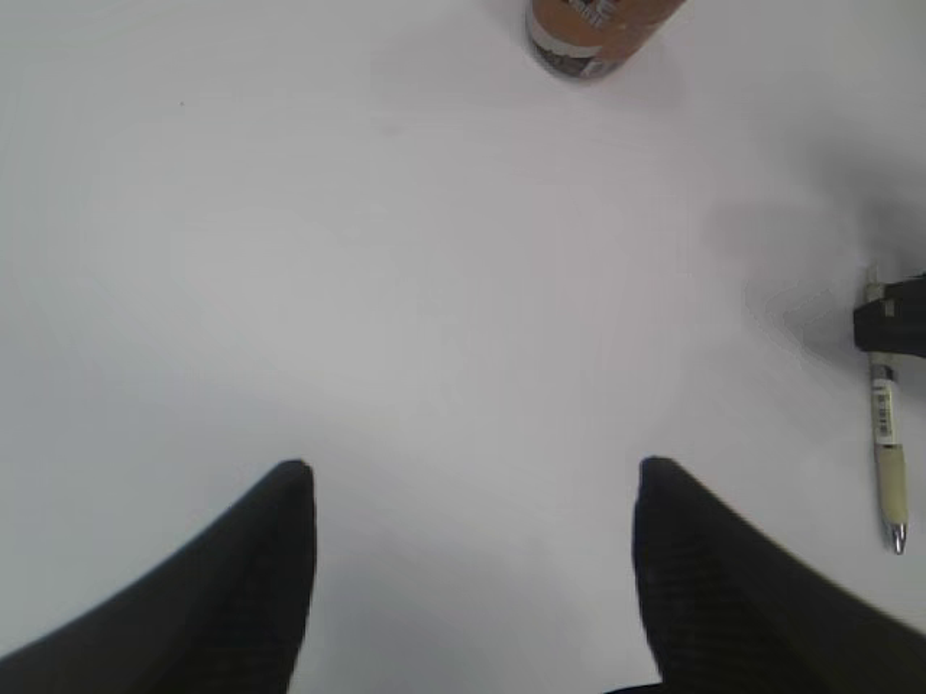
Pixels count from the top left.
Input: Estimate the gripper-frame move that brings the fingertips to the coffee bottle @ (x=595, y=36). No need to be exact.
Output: right 5 cm, up 8 cm, forward 23 cm
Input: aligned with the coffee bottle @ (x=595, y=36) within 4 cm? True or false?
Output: false
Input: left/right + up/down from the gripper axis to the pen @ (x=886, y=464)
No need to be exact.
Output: right 20 cm, down 12 cm
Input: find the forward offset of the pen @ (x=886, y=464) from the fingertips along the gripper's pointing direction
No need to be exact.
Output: about 21 cm
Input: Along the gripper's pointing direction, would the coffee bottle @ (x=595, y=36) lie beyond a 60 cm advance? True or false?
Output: false
